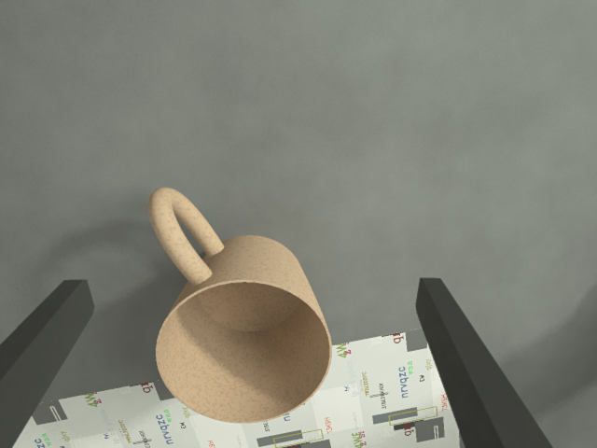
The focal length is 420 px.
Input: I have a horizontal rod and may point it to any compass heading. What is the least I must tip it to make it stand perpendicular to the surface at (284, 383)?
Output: 6°
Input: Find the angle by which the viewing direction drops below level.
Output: 68°
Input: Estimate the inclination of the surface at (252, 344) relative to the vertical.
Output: 7°
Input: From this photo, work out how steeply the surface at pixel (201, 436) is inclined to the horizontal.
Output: 0°
